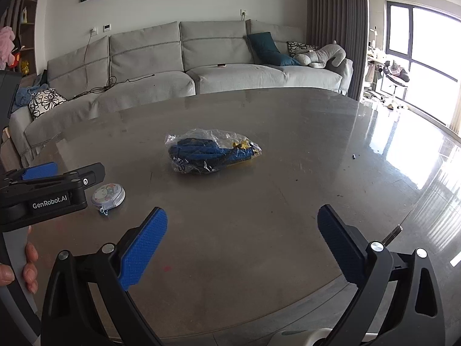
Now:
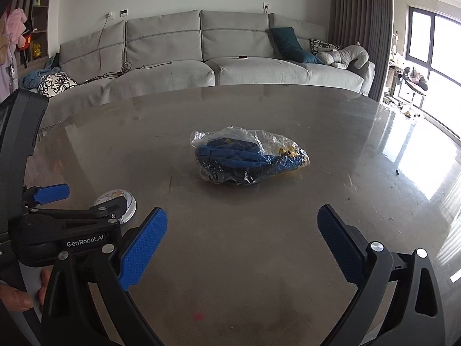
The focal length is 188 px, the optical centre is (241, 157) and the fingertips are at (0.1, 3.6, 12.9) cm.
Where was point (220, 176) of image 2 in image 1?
[186, 167]
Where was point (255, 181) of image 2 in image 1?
[214, 170]
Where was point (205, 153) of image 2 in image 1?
[175, 150]
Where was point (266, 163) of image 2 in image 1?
[221, 154]
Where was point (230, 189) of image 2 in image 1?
[196, 177]
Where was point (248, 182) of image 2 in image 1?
[208, 170]
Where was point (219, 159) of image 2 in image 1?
[185, 154]
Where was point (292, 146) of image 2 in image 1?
[244, 140]
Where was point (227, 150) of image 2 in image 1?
[190, 146]
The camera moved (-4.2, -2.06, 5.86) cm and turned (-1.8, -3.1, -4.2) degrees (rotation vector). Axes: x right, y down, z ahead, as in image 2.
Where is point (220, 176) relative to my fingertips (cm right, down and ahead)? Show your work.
Match in image 1: (186, 167)
Lens distortion: too large to triangulate
Depth ≈ 21.1 cm
Right of the camera = (x - centre x) * depth / focal length = (220 - 241) * 21.1 / 188 = -2.4 cm
Down from the camera = (y - centre y) * depth / focal length = (176 - 157) * 21.1 / 188 = 2.1 cm
Offset = (right, down, depth) - fingertips = (-2.4, 2.1, 21.1) - (0.1, 3.6, 12.9) = (-2.5, -1.5, 8.2) cm
Between the fingers? no
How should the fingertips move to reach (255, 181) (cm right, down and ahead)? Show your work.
Match in image 1: (214, 170)
Lens distortion: small
Corrected for the turn = (214, 170) rotated by (1.8, 3.1, 4.2) degrees = (224, 162)
Disparity in x = 224 - 255 = -31 px
Pixels from centre = 224 - 241 = -17 px
Depth = (focal length * move right - pixels from centre * move ahead) / disparity = (188 * (-4.2) - (-17) * 5.86) / (-31) = (-789.6 - (-99.62)) / (-31) = -689.98 / (-31) = 22.3 cm
Right of the camera = (x - centre x) * depth / focal length = (255 - 241) * 22.3 / 188 = 1.7 cm
Down from the camera = (y - centre y) * depth / focal length = (181 - 157) * 22.3 / 188 = 2.8 cm
Offset = (right, down, depth) - fingertips = (1.7, 2.8, 22.3) - (0.1, 3.6, 12.9) = (1.6, -0.8, 9.4) cm
Between the fingers? no
